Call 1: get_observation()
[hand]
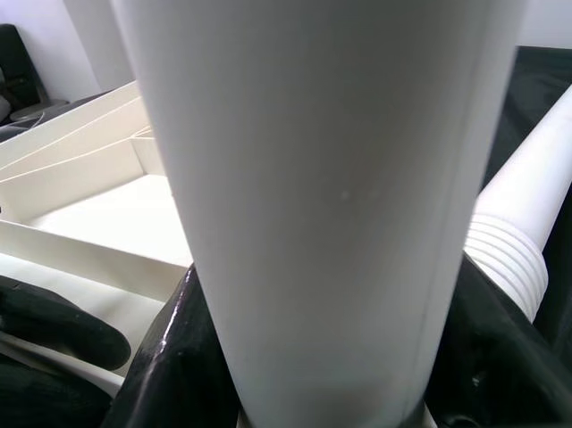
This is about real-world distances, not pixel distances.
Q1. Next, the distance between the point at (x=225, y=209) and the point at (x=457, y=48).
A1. 1.6 inches

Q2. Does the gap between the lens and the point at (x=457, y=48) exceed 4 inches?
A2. no

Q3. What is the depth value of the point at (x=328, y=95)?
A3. 1.9 inches

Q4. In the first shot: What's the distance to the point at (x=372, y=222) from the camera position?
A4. 2.3 inches

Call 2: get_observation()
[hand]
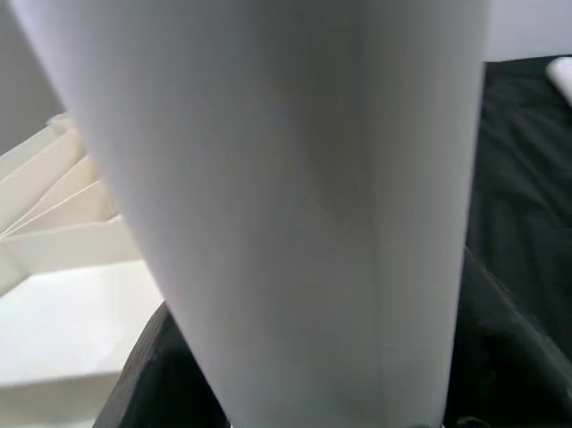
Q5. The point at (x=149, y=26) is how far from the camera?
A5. 1.8 inches

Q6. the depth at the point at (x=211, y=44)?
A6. 1.9 inches

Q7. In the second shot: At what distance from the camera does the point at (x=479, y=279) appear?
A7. 2.7 inches

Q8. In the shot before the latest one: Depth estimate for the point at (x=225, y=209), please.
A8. 2.4 inches

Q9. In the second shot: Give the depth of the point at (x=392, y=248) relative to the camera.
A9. 2.3 inches

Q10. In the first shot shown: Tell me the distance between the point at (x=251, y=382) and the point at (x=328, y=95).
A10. 1.8 inches

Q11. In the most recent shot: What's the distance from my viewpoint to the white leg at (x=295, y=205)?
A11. 2.2 inches

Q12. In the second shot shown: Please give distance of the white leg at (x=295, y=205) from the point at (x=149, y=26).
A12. 1.2 inches

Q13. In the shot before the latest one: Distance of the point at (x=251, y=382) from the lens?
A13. 2.4 inches

